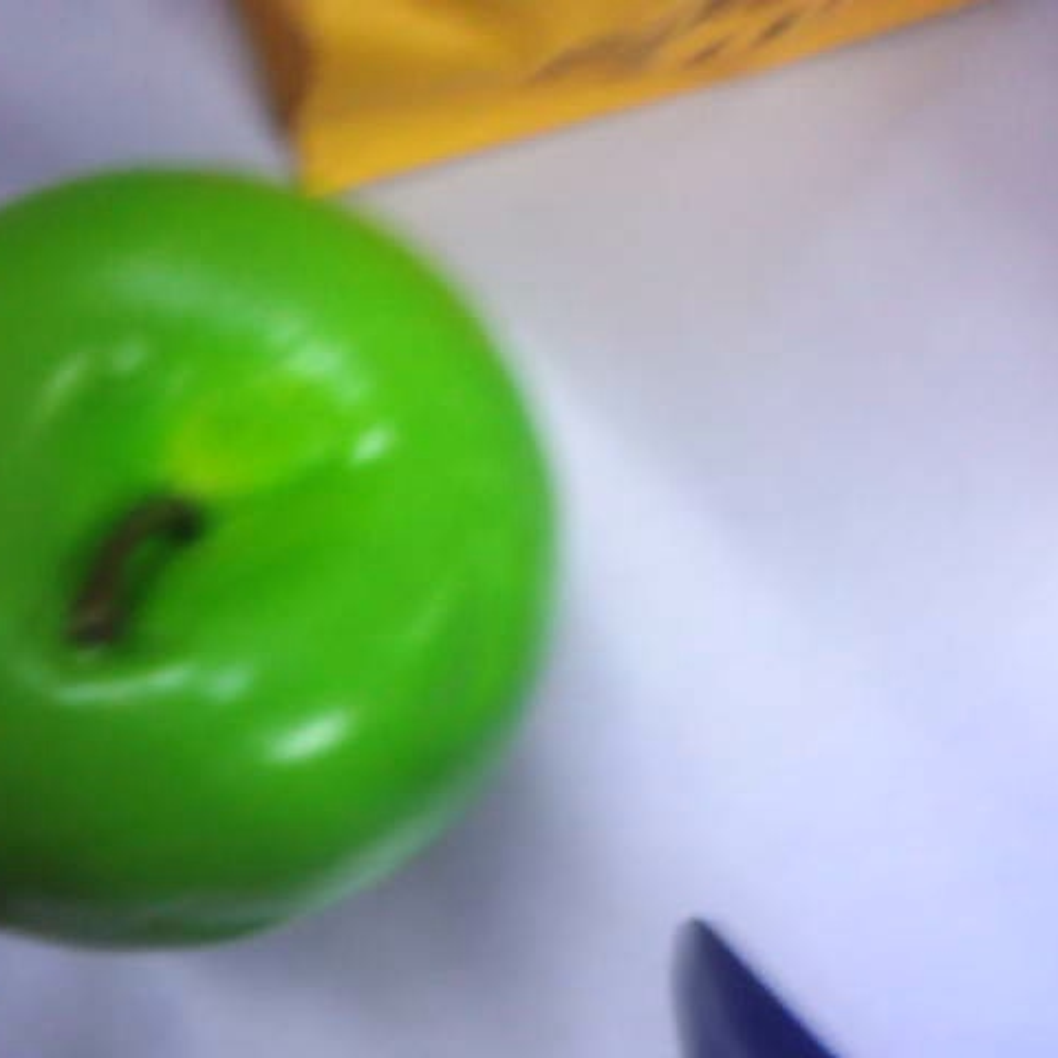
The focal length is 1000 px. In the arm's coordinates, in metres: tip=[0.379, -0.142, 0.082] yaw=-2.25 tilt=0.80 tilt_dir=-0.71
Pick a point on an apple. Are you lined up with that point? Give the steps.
Apple: at (155, 554)
Going straight down, the gripper lands at: (315, 932)
Gap right in the picture ≈ -0.016 m
Gap up in the picture ≈ 0.032 m
Picture right, in the arm's axes = (cos(yaw), sin(yaw)) = (cos(-2.25), sin(-2.25)) = (-0.628, -0.778)
Picture up, in the arm's axes = (-sin(yaw), cos(yaw)) = (0.778, -0.628)
Move = gap right * picture right + gap up * picture up = -0.016 * (-0.628, -0.778) + 0.032 * (0.778, -0.628) = (0.035, -0.008) m
Target = tip + move = (0.379, -0.142) + (0.035, -0.008) = (0.414, -0.150) m
Distance to move = sqrt(0.035^2 + (-0.008)^2) = 0.036 m
Lined up (within 0.02 m)? 0.036 >= 0.02, so no
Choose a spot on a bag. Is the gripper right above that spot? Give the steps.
Bag: at (571, 67)
Going straight down, the gripper lands at: (315, 932)
Gap right in the picture ≈ 0.031 m
Gap up in the picture ≈ 0.120 m
Picture right, in the arm's axes = (cos(yaw), sin(yaw)) = (cos(-2.25), sin(-2.25)) = (-0.628, -0.778)
Picture up, in the arm's axes = (-sin(yaw), cos(yaw)) = (0.778, -0.628)
Move = gap right * picture right + gap up * picture up = 0.031 * (-0.628, -0.778) + 0.120 * (0.778, -0.628) = (0.074, -0.099) m
Target = tip + move = (0.379, -0.142) + (0.074, -0.099) = (0.453, -0.241) m
Distance to move = sqrt(0.074^2 + (-0.099)^2) = 0.124 m
Lined up (within 0.02 m)? 0.124 >= 0.02, so no
